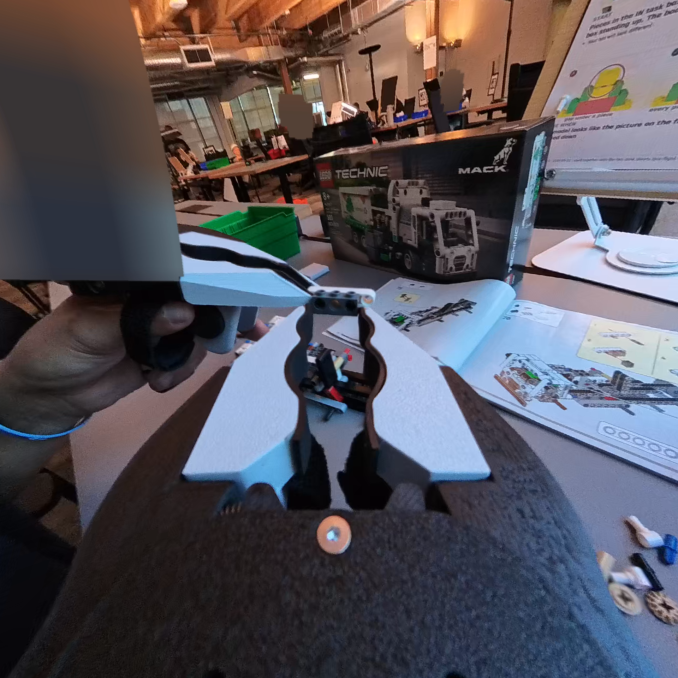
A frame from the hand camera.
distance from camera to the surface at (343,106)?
473.3 centimetres
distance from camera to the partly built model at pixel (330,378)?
26.9 centimetres
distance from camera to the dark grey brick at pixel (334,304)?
14.6 centimetres
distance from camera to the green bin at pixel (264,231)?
60.8 centimetres
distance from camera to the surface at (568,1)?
446.1 centimetres
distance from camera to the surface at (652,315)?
30.8 centimetres
